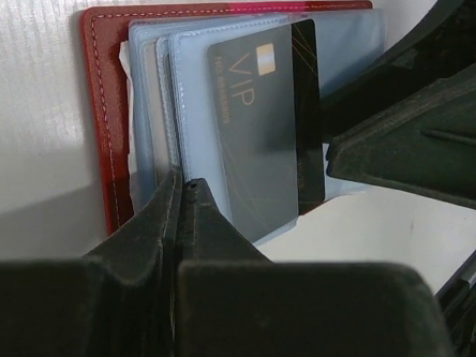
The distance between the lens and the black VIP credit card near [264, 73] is 6.3 in.
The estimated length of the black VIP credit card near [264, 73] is 3.2 in.
